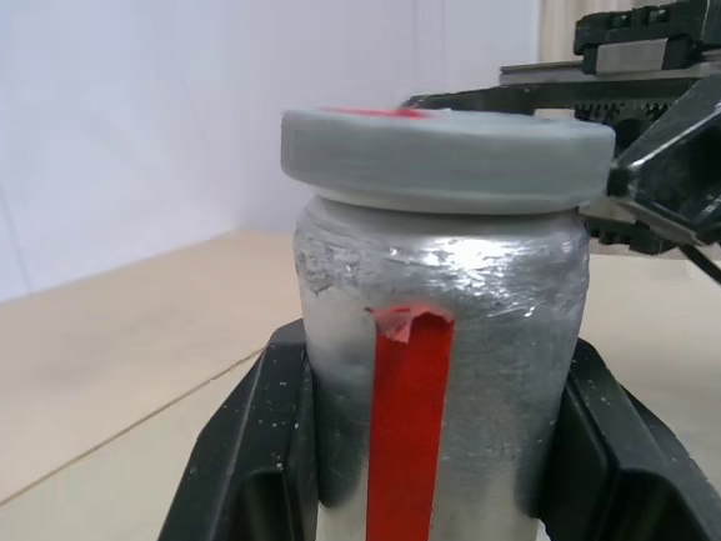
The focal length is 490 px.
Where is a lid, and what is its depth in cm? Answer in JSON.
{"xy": [445, 153], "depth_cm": 5.4}
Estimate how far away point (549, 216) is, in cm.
6.1
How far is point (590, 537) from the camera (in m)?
0.063
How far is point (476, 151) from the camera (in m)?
0.054
